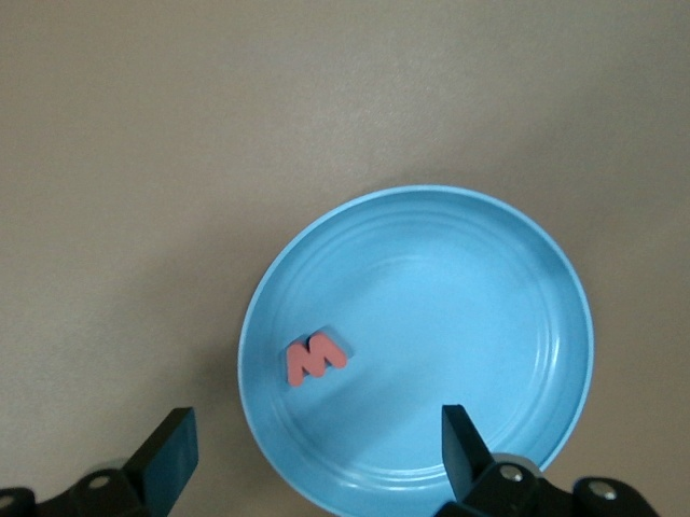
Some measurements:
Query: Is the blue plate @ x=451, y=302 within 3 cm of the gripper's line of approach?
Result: no
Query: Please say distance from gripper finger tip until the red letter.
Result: 7.6 cm
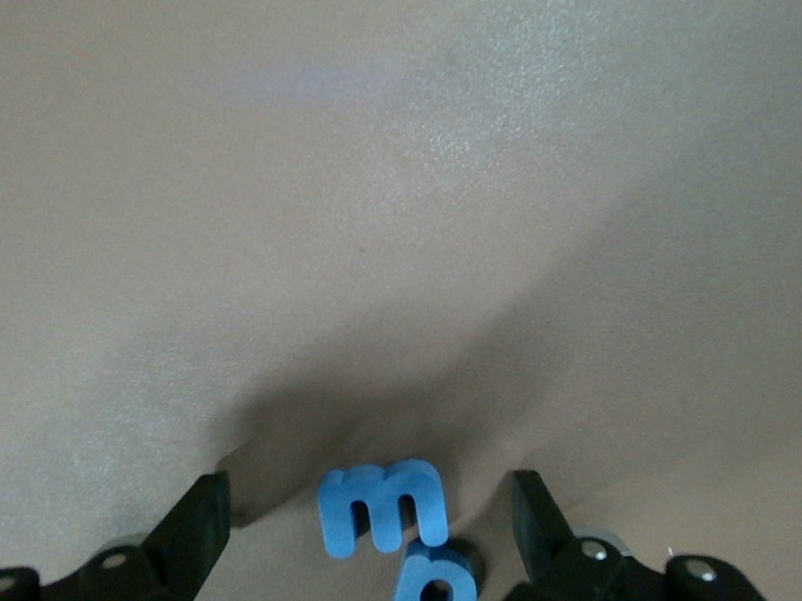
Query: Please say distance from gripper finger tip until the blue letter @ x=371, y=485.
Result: 2.3 cm
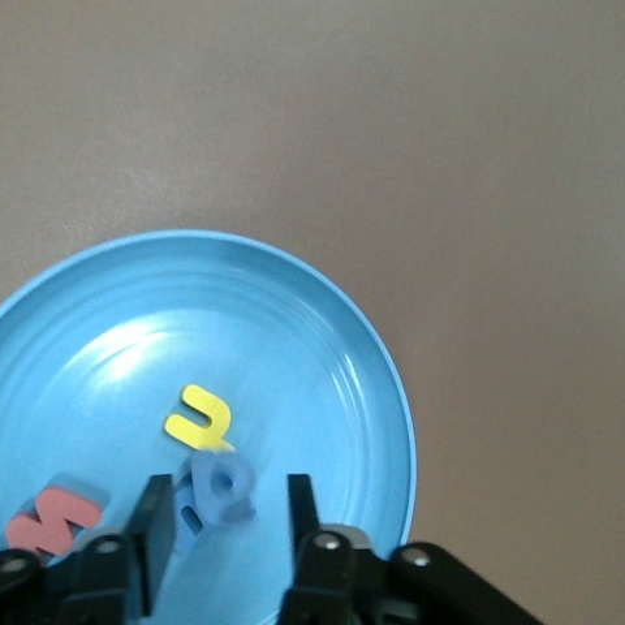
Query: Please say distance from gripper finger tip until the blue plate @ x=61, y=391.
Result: 8.6 cm
